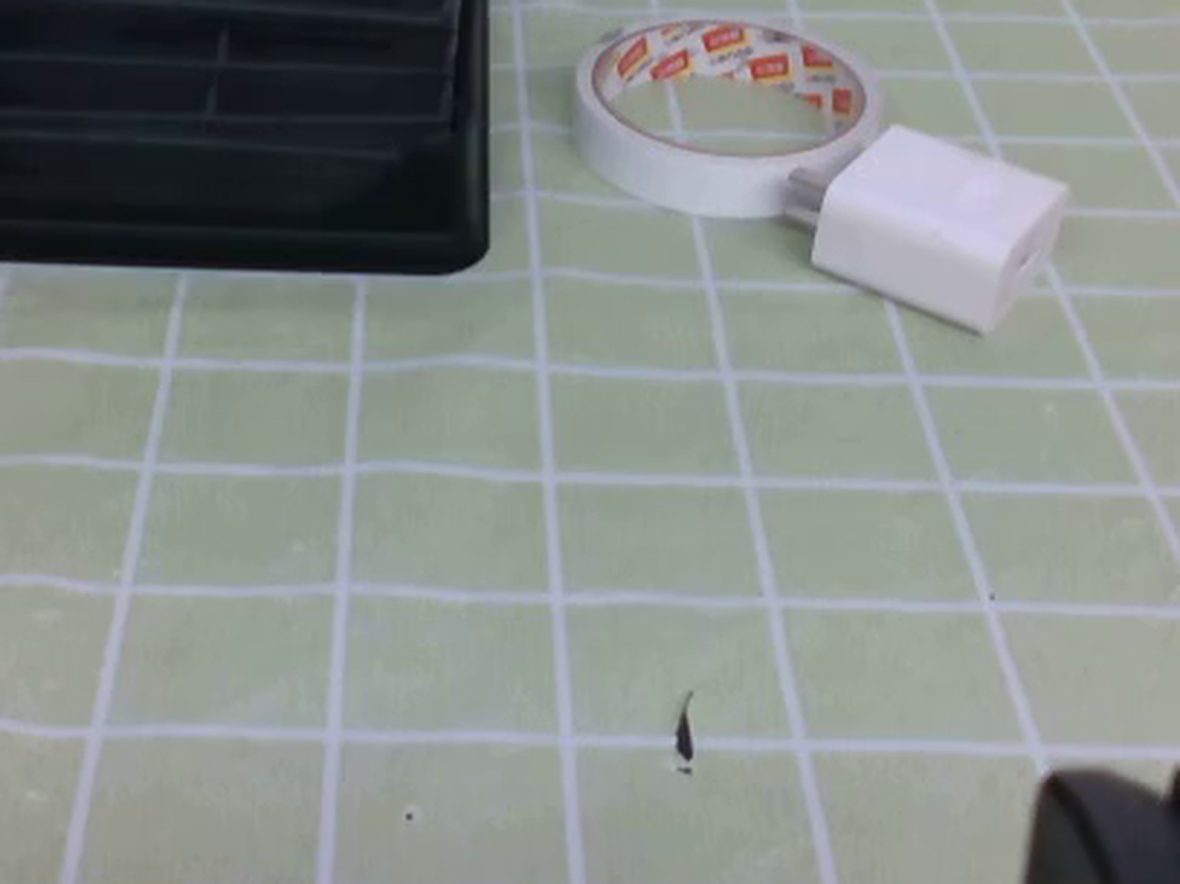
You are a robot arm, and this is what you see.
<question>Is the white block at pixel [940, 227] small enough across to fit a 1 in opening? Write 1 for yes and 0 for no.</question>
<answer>0</answer>
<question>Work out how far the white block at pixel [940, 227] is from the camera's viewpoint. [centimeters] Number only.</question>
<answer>48.0</answer>
